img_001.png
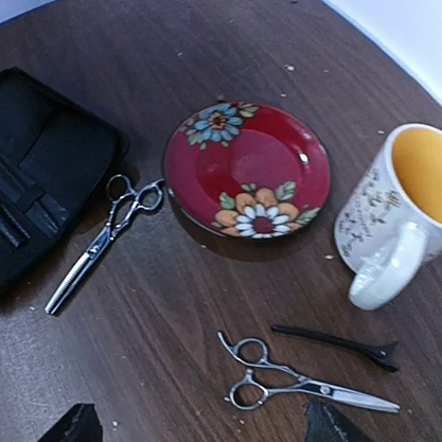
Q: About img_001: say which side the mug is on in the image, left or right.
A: Right
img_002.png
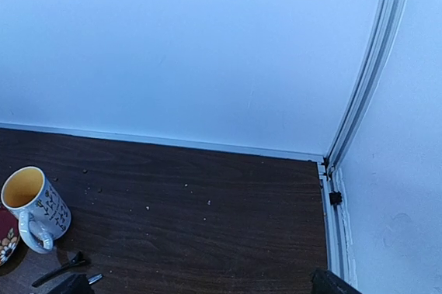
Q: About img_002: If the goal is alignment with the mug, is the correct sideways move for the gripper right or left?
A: Left
